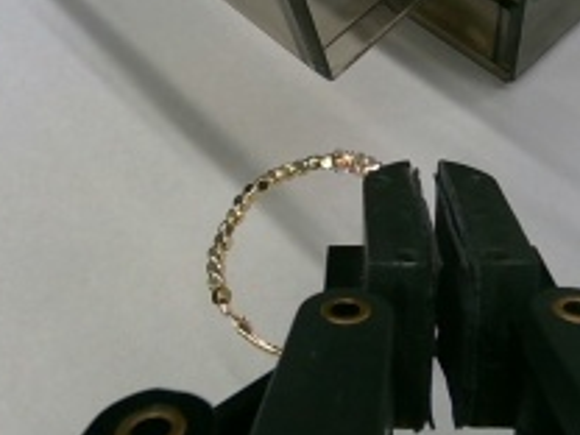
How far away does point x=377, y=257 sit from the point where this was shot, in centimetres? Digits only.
7.8
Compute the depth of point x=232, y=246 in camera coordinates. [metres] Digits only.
0.188
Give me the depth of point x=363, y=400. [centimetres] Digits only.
5.7
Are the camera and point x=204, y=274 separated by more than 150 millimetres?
Yes.
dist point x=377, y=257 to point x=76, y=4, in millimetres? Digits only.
221
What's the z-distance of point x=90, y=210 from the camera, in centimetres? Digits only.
20.6
